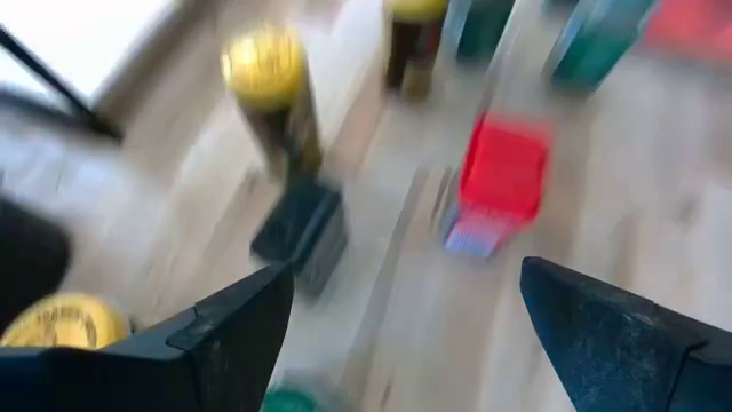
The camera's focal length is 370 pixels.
What's the camera's distance to point (336,156)? Measure in millimeters. Use a full sentence.
Judging by eye, point (336,156) is 311 mm from the camera.
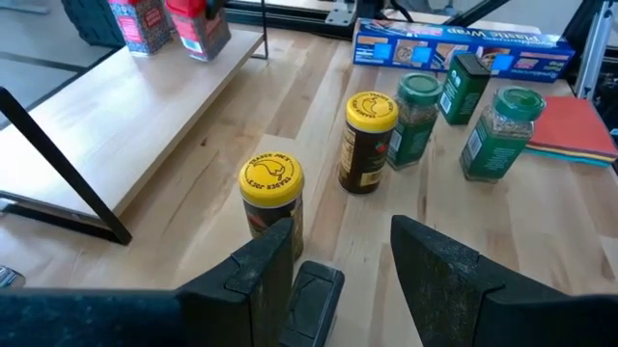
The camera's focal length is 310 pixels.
What's the camera's distance to point (200,285)? Measure in millimeters. Use a full sentence.
Judging by eye, point (200,285) is 62 mm from the camera.
